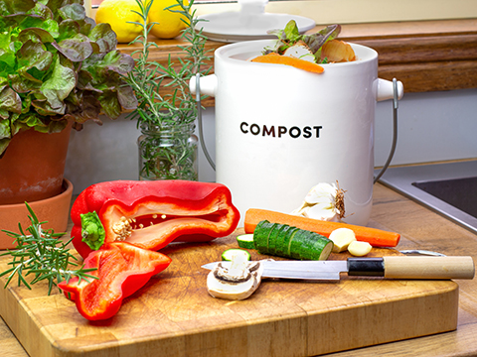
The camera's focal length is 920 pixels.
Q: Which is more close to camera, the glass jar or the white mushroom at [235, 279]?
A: white mushroom
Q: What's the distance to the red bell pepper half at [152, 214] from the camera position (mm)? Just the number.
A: 914
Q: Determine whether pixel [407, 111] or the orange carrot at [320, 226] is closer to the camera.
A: orange carrot at [320, 226]
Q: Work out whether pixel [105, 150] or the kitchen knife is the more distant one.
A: pixel [105, 150]
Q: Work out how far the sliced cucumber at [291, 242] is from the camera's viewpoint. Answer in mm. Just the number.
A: 877
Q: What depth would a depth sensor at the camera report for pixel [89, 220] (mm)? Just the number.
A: 871
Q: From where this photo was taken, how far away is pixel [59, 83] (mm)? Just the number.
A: 898
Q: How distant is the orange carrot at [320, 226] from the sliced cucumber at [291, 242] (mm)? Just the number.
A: 61
